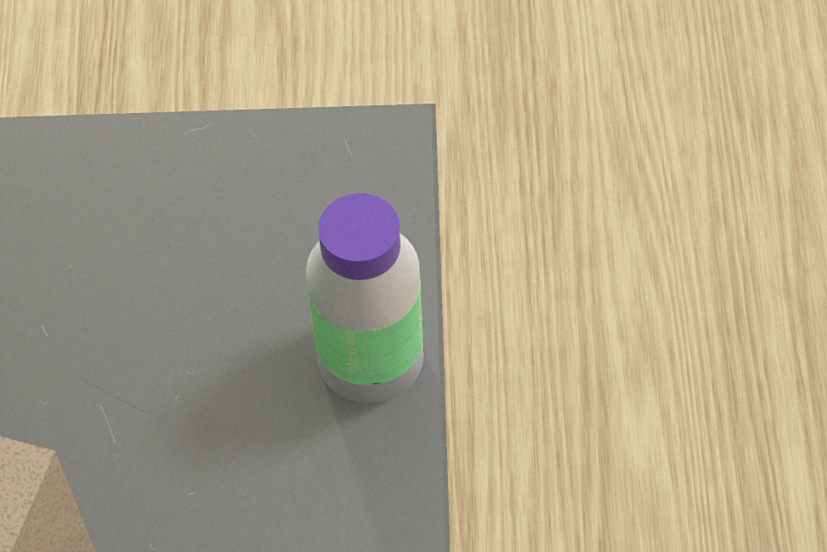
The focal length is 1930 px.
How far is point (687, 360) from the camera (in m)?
1.640
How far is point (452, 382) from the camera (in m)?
1.634
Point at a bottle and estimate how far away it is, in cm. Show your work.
Pixel: (365, 300)
Edges: (309, 301), (420, 294)
Span in pixels = √((420 - 309)² + (301 - 294)²) = 111 px
Real span ≈ 4.2 cm
Depth = focal length × real span / span in pixels = 1930 × 4.2 / 111 = 73.0 cm
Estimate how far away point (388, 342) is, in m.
0.741
